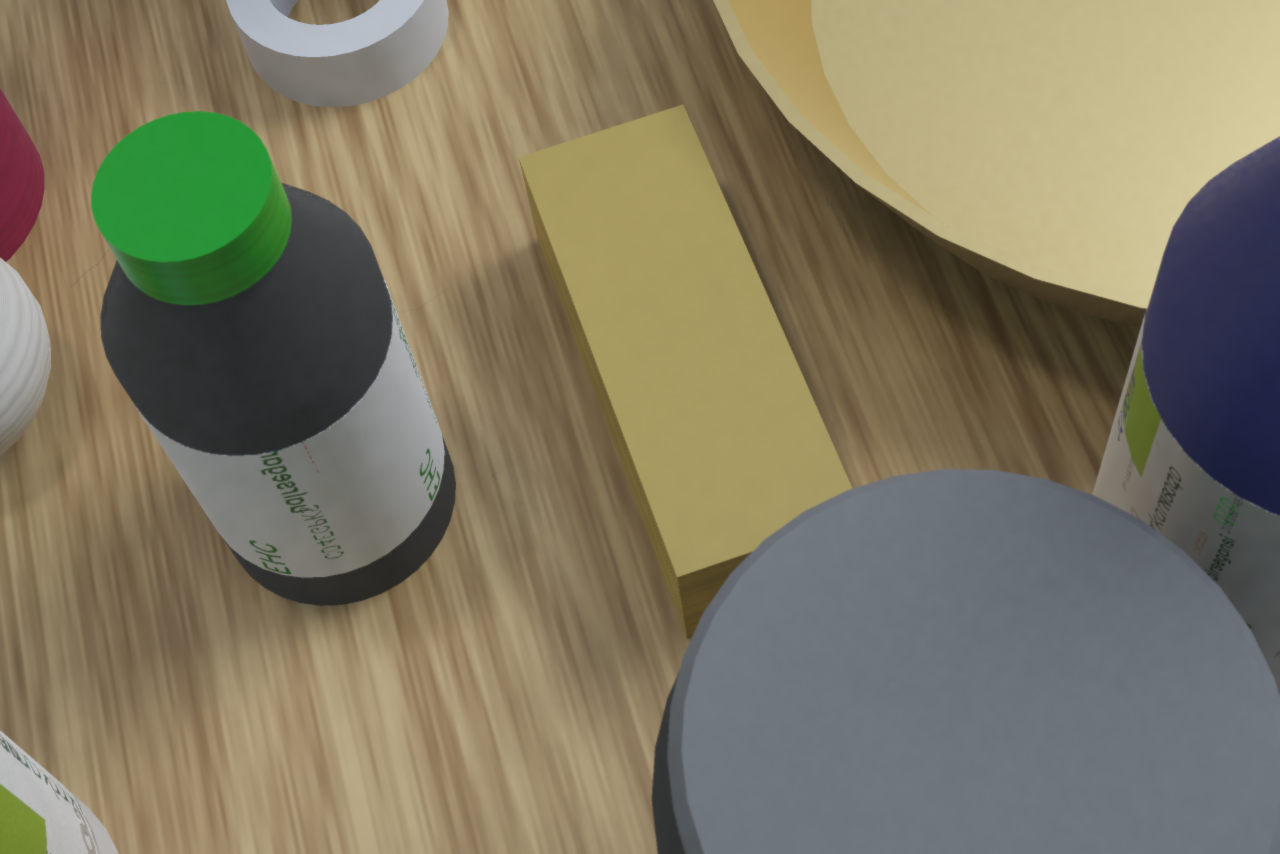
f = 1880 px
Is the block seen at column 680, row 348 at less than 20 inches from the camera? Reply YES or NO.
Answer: YES
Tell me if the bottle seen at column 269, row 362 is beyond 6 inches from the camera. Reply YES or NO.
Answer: YES
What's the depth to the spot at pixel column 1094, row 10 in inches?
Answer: 17.6 inches
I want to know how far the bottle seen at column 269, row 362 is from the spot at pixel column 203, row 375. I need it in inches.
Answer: 0.4 inches
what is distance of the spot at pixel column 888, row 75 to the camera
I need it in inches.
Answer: 17.5 inches
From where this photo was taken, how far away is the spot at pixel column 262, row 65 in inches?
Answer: 17.9 inches
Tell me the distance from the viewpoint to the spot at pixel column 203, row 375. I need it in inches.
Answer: 12.6 inches
